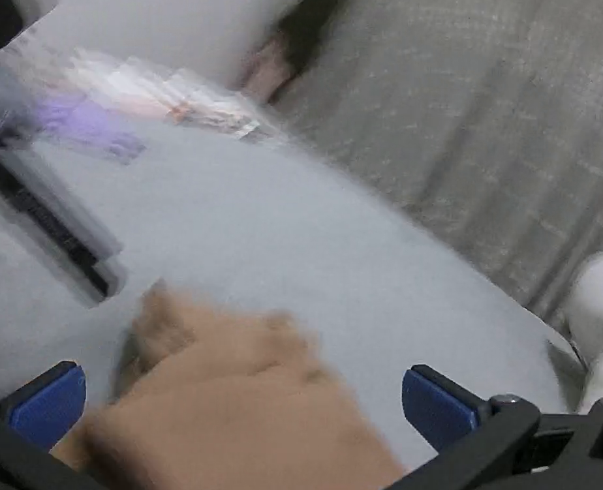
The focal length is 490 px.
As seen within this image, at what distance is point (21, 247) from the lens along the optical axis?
0.30m

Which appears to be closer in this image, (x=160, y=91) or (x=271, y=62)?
(x=160, y=91)

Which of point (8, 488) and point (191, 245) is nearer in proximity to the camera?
point (8, 488)

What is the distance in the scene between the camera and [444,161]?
2460mm

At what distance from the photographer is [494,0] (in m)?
2.28

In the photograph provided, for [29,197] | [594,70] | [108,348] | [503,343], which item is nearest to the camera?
[29,197]

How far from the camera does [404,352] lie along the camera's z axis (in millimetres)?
508

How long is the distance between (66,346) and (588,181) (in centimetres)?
246.4

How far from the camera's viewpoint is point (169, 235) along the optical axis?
444mm

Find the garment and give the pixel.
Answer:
(246, 415)

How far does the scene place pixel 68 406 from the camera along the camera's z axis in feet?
0.34

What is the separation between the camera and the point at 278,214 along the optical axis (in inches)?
27.02

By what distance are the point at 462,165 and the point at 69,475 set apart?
2.56 metres

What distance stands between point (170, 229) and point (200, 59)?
2190 millimetres

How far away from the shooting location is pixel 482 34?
7.630 feet

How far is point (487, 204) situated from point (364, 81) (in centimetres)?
95.8

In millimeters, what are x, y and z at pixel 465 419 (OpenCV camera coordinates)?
(37, 38, 101)

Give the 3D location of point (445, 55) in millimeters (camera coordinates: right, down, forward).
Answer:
(790, -1011, 2431)
